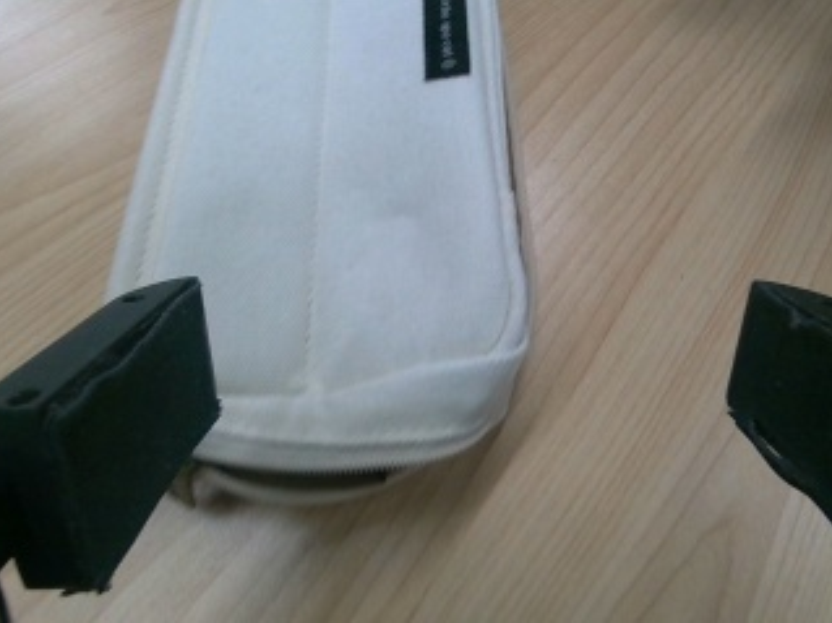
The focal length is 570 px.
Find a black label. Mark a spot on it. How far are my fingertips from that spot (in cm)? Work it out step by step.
Where the fingertips would meet: pixel (486, 320), depth ≈ 11.2 cm
Black label: pixel (452, 40), depth ≈ 16.6 cm
Forward = object depth - fingertip depth = 16.6 - 11.2 = 5.4 cm
Right of the fingertips ≈ -0.5 cm
Down from the fingertips ≈ -8.1 cm
Total distance = √(forward² + right² + down²) = √(5.4² + (-0.5)² + (-8.1)²) = 9.7 cm
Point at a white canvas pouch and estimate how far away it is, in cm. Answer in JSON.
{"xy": [327, 194], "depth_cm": 14.8}
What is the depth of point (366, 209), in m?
0.144
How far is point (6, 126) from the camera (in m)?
0.201
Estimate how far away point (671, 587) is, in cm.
15.0
